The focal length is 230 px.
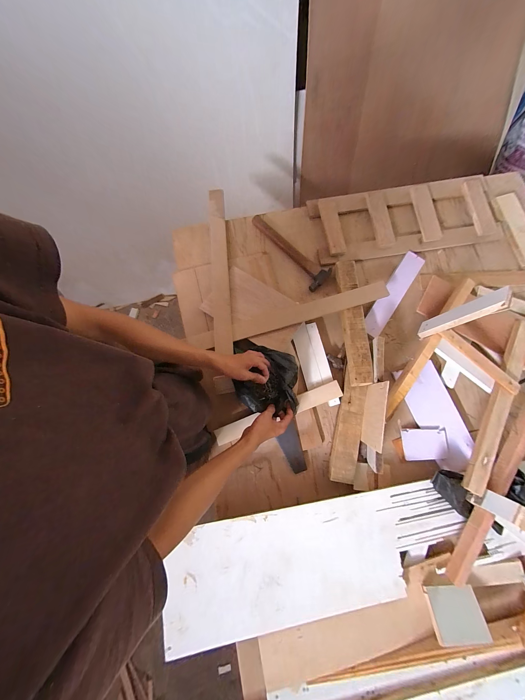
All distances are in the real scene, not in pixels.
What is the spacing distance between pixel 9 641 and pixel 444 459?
2.692 feet

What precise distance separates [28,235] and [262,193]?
51.18 inches

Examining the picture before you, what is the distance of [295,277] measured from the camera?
0.71 m

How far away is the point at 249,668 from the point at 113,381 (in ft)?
2.65

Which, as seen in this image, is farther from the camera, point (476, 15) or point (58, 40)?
point (476, 15)

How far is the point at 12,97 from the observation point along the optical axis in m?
0.88

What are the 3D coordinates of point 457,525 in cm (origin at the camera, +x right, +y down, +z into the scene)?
(48.6, 43.7, 56.6)

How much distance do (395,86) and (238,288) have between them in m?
1.36

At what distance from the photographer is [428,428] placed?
63.3 cm

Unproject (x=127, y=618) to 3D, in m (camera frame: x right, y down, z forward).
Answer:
(-0.138, 0.274, 0.232)

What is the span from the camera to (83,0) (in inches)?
26.83

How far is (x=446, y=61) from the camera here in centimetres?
101.9

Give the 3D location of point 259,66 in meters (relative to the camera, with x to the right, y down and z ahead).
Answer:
(-0.013, -1.088, 0.872)

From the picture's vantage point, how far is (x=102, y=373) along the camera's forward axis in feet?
0.97

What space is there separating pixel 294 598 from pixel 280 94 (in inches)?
66.43

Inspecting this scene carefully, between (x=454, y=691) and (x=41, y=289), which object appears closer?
(x=41, y=289)

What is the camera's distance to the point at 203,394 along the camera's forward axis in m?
0.54

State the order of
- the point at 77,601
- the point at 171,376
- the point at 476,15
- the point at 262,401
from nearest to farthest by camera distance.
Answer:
the point at 77,601 < the point at 171,376 < the point at 262,401 < the point at 476,15

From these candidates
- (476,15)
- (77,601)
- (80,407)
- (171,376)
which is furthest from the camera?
(476,15)

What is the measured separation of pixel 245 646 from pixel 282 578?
0.27 metres

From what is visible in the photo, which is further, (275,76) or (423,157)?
(423,157)

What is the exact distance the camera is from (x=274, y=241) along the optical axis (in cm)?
72.3

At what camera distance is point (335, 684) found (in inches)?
20.95
